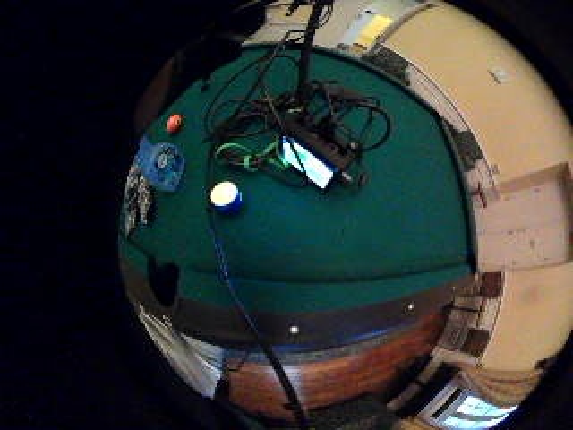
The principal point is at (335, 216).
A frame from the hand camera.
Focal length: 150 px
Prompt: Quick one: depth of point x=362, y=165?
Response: Around 13.7 inches

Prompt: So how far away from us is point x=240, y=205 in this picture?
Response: Around 9.1 inches

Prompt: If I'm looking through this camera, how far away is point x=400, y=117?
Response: Around 18.8 inches

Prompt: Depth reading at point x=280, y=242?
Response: Around 9.9 inches

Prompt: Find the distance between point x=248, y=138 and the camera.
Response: Around 10.6 inches

